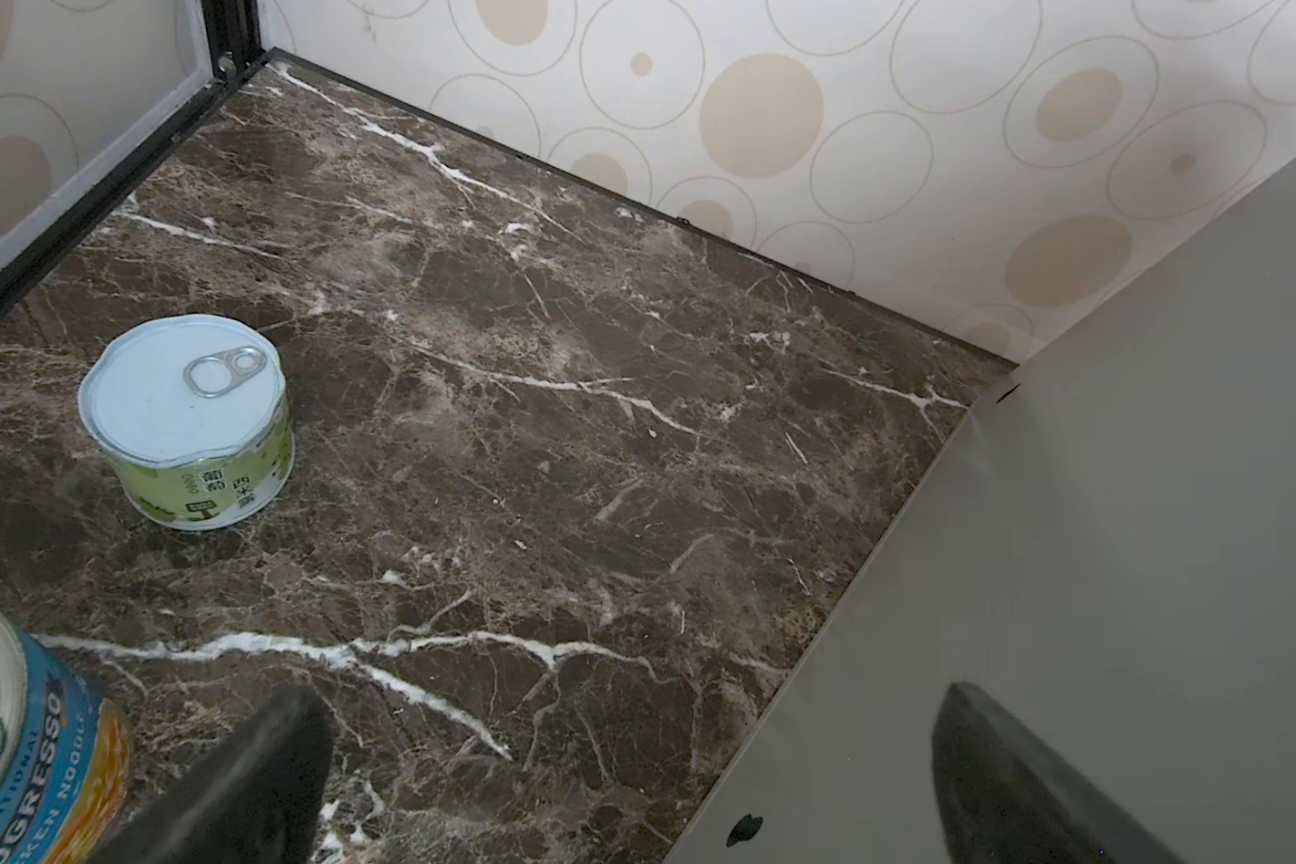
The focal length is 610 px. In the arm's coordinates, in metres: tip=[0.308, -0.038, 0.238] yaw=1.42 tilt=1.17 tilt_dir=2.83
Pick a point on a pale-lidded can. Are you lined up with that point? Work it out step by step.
Pale-lidded can: pixel (181, 387)
Where the gripper would land if lowered vertically: (424, 842)
Offset right in the picture: about -0.141 m
Offset up in the picture: about 0.148 m
Picture right, in the arm's axes = (cos(yaw), sin(yaw)) = (cos(1.42), sin(1.42)) = (0.150, 0.989)
Picture up, in the arm's axes = (-sin(yaw), cos(yaw)) = (-0.989, 0.150)
Move = offset right * picture right + offset up * picture up = -0.141 * (0.150, 0.989) + 0.148 * (-0.989, 0.150) = (-0.168, -0.117) m
Target = tip + move = (0.308, -0.038) + (-0.168, -0.117) = (0.140, -0.155) m
Distance to move = sqrt((-0.168)^2 + (-0.117)^2) = 0.205 m
Lined up (within 0.02 m)? 0.205 >= 0.02, so no
